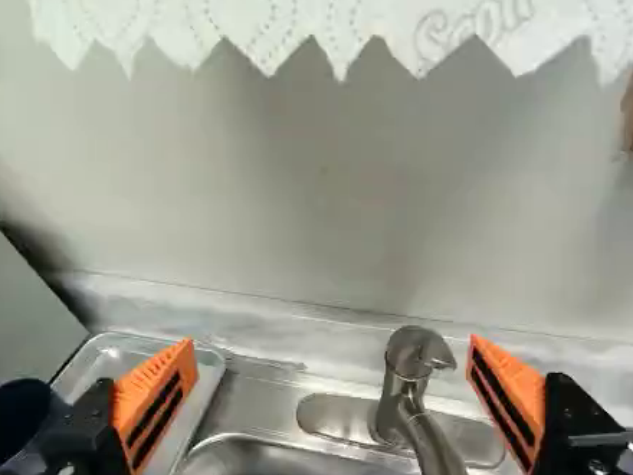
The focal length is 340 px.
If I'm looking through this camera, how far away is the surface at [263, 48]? About 9.9 centimetres.
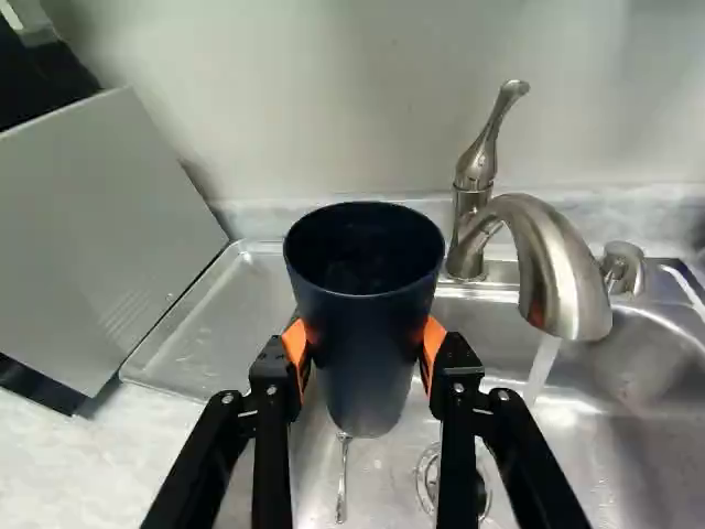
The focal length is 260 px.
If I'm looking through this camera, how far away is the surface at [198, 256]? About 50.0 centimetres.
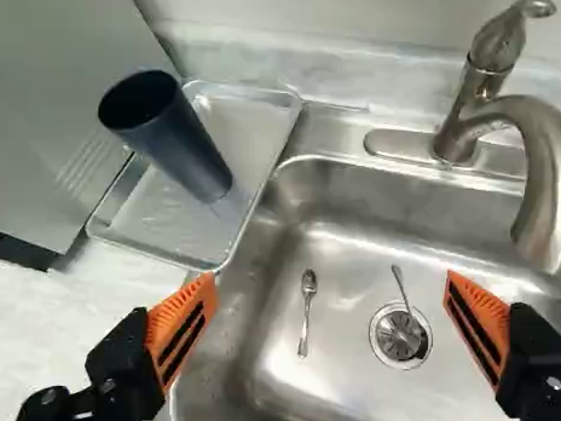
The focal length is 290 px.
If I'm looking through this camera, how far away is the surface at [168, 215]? About 46.6 centimetres.
